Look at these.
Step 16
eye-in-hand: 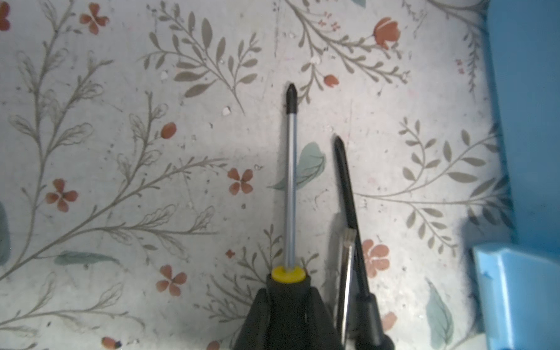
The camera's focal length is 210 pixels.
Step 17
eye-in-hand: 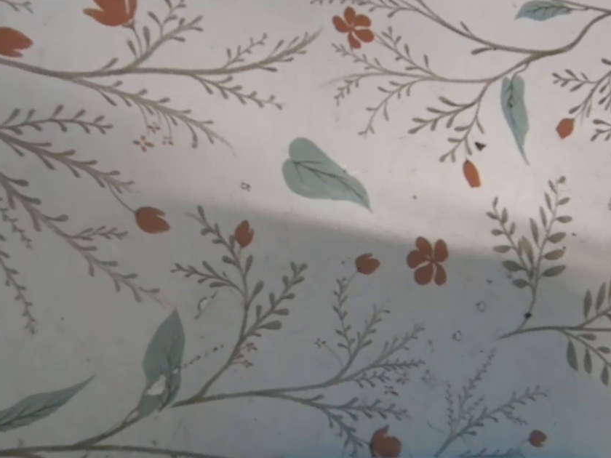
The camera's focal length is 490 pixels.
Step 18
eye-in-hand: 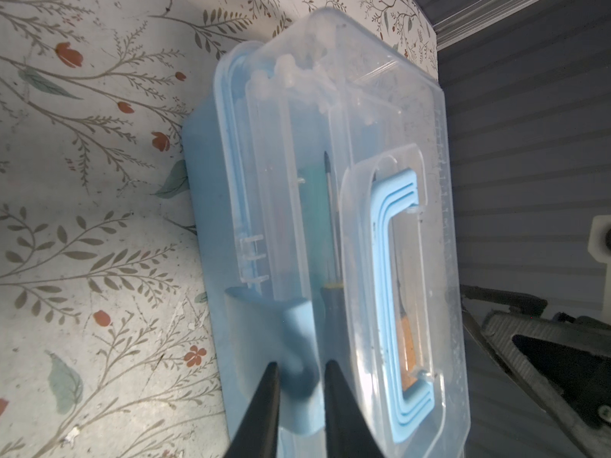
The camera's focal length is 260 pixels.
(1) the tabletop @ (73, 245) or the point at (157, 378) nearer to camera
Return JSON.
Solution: {"answer": "tabletop @ (73, 245)"}
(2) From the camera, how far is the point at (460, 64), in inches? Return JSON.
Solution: {"answer_in": 23.7}
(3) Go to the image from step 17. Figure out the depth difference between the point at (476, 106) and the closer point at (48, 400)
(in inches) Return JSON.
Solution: {"answer_in": 2.9}
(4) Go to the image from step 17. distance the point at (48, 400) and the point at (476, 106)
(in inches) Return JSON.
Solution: {"answer_in": 6.8}
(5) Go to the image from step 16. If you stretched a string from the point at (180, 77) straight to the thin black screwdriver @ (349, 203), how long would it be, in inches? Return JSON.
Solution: {"answer_in": 3.6}
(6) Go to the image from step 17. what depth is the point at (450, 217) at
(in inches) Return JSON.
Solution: {"answer_in": 7.0}
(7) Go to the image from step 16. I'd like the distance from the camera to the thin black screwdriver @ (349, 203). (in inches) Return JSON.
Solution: {"answer_in": 3.6}
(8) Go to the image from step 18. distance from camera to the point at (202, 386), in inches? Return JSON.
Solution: {"answer_in": 7.1}
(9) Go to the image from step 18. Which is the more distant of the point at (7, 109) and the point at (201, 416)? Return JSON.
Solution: {"answer": "point at (201, 416)"}
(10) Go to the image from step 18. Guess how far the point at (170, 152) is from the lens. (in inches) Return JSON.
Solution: {"answer_in": 6.7}
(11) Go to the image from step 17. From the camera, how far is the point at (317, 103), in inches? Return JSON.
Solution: {"answer_in": 6.8}
